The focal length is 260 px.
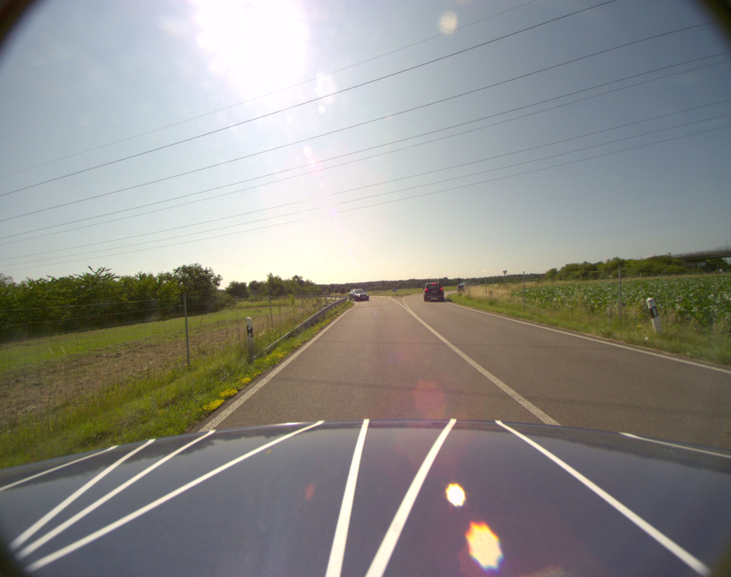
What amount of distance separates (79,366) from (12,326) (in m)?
16.6

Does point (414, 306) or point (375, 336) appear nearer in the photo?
point (375, 336)

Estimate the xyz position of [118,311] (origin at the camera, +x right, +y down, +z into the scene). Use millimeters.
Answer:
(-26585, 2161, 27477)

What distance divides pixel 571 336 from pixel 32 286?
141 ft

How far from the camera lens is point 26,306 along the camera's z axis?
68.6ft

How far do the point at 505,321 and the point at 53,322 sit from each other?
38131 mm

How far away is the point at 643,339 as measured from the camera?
6575 mm

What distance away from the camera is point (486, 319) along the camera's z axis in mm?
11663

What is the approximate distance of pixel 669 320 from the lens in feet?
25.1

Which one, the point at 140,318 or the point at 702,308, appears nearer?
the point at 702,308

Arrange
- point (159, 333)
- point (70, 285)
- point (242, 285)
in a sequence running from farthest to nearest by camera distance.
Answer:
point (242, 285), point (70, 285), point (159, 333)

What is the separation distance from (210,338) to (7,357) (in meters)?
10.1

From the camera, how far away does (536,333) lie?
8.31 meters

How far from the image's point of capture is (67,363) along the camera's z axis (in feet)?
39.5

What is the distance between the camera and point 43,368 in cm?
1142

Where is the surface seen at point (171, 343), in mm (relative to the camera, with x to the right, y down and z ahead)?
(-11517, 3086, 15087)

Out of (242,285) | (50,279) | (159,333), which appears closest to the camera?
(159,333)

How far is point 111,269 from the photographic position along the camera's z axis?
27405mm

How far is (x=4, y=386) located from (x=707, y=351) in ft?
67.6

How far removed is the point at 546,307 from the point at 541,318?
5996 millimetres

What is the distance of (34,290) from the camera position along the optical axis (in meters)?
22.3

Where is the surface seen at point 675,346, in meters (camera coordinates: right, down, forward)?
(6.95, 1.24, 5.78)

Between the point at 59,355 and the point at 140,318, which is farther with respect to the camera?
the point at 140,318
